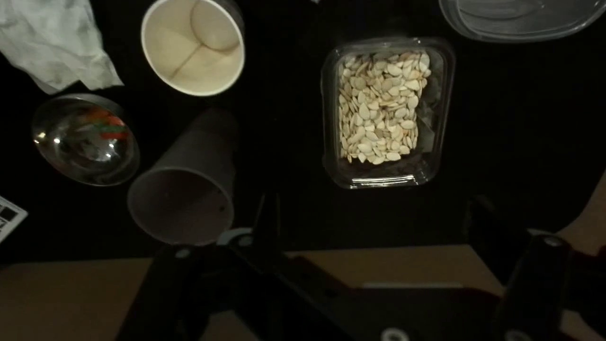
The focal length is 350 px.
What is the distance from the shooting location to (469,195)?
1.779 feet

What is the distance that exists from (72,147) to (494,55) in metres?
0.53

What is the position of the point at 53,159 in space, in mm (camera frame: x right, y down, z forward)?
(-306, -15, 422)

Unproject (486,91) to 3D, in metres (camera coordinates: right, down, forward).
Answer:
(0.233, -0.103, 0.447)

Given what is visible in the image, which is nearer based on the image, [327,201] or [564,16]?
[564,16]

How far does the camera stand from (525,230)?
12.7 cm

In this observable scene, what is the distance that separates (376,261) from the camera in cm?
59.1

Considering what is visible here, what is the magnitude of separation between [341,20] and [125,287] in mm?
529

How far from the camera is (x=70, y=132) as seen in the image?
423 millimetres

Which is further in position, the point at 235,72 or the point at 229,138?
the point at 229,138

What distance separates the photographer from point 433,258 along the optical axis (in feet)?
1.93

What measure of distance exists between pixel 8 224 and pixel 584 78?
84.7 cm

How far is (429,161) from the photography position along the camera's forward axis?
439 millimetres

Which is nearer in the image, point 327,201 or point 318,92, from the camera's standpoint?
point 318,92

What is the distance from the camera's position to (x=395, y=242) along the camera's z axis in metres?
0.60

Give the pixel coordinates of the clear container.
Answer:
(385, 180)

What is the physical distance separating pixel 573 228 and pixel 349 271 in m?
0.38

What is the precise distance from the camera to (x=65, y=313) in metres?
0.55
